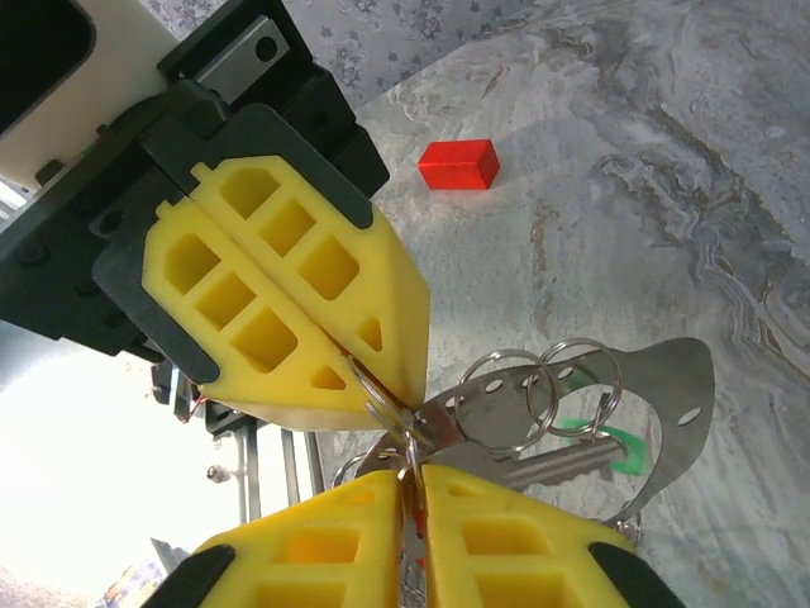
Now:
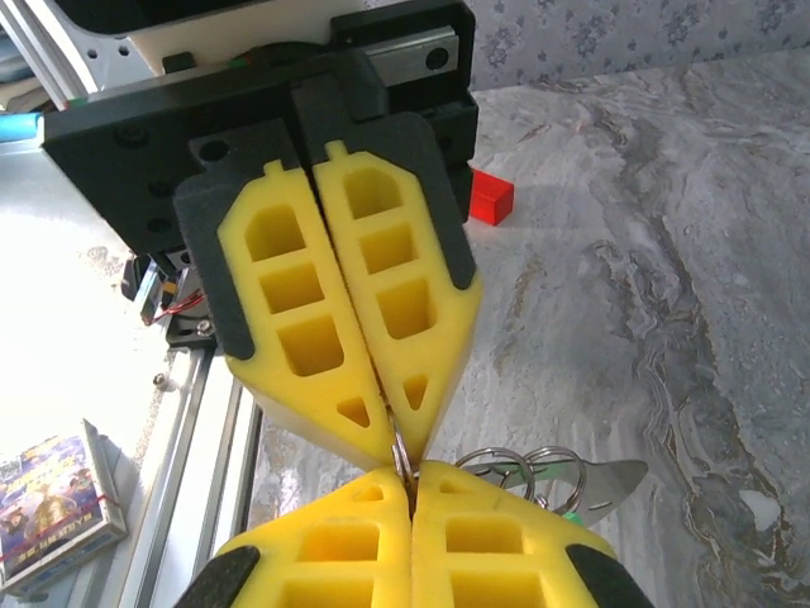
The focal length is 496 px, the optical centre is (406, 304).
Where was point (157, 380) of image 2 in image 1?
[211, 474]
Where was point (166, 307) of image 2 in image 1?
[197, 398]
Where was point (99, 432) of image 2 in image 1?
[172, 547]
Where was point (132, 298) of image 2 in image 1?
[166, 402]
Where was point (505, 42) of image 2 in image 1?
[433, 9]
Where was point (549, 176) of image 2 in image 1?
[526, 117]
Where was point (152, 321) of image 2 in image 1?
[188, 416]
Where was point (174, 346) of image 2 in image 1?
[216, 434]
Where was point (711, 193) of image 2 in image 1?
[705, 58]
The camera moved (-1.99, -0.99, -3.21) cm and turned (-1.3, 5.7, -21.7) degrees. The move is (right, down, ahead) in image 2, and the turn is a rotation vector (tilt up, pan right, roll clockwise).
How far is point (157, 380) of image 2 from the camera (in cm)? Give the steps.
In image 1: (211, 474)
Lens distortion: small
With the camera's turn undone = (211, 474) rotated by (1.3, -5.7, 21.7) degrees = (104, 373)
Shift in x = 104 − 157 = -53 px
Pixels from centre = 104 − 406 = -302 px
Depth = (focal length × move right − pixels from centre × move ahead) / shift = (496 × (-1.99) − (-302) × (-3.21)) / (-53) = (-987.04 − 969.42) / (-53) = -1956.46 / (-53) = 36.9 cm
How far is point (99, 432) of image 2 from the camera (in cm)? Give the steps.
In image 1: (172, 547)
Lens distortion: small
With the camera's turn undone = (172, 547) rotated by (1.3, -5.7, 21.7) degrees = (35, 430)
Shift in x = 35 − 99 = -64 px
Pixels from centre = 35 − 406 = -371 px
Depth = (focal length × move right − pixels from centre × move ahead) / shift = (496 × (-1.99) − (-371) × (-3.21)) / (-64) = (-987.04 − 1190.91) / (-64) = -2177.95 / (-64) = 34.0 cm
